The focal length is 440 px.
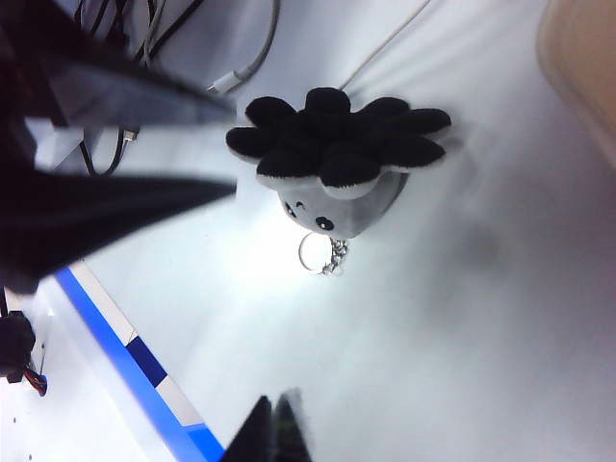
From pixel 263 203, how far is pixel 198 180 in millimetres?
124

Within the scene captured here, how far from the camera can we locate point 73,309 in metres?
0.42

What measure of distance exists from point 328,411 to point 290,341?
4.3 cm

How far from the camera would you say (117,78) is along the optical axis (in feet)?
0.51

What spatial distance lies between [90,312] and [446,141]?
35.6cm

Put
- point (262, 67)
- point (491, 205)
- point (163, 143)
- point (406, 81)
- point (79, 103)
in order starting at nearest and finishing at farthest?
point (79, 103) < point (491, 205) < point (406, 81) < point (262, 67) < point (163, 143)

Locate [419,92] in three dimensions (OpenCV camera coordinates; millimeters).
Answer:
(52, -67, 216)

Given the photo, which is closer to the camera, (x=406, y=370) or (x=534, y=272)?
(x=534, y=272)

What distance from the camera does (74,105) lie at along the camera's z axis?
0.561ft

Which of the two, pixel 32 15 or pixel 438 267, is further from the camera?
pixel 438 267

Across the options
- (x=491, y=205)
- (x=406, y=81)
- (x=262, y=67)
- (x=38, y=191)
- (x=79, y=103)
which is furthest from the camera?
(x=262, y=67)

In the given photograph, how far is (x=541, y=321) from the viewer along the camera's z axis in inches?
6.86

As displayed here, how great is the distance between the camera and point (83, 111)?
0.570ft

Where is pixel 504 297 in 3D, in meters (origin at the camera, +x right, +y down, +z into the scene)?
(0.080, 0.029, 0.183)

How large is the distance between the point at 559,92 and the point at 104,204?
0.18 m

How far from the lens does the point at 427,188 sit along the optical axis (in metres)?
0.21

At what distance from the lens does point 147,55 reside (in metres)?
0.37

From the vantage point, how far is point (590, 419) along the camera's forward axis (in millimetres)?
162

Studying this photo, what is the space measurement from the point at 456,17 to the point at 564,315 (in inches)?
5.55

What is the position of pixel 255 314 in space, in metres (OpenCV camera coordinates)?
(-0.036, 0.052, 0.271)

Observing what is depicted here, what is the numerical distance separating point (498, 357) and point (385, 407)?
0.199 feet

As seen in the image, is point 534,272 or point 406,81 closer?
point 534,272

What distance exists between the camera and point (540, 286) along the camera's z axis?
0.18 m
